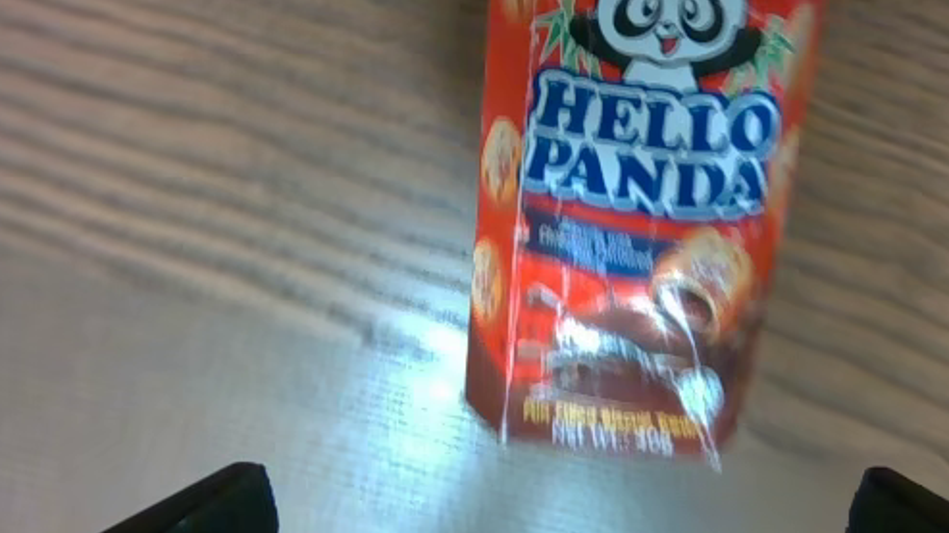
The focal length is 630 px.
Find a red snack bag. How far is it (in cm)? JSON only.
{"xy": [653, 25], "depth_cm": 12.7}
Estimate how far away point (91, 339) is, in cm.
19.5
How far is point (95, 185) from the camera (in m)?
0.181
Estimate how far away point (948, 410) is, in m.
0.201
